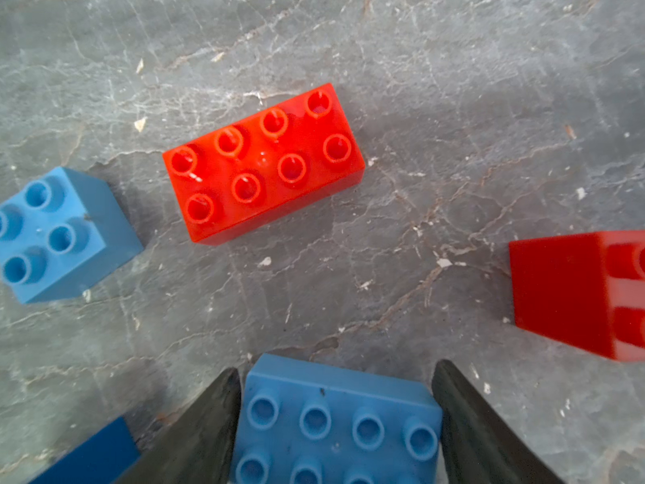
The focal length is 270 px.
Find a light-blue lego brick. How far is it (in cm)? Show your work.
Position in the image: (334, 426)
Edges: (239, 417), (437, 450)
Span in pixels = √((437 - 239)² + (450 - 417)²) = 201 px
Real span ≈ 5.9 cm
Depth = focal length · real span / span in pixels = 270 · 5.9 / 201 = 7.9 cm
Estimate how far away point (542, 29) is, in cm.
12.0
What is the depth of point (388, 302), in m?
0.11
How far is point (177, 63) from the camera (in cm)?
11.6
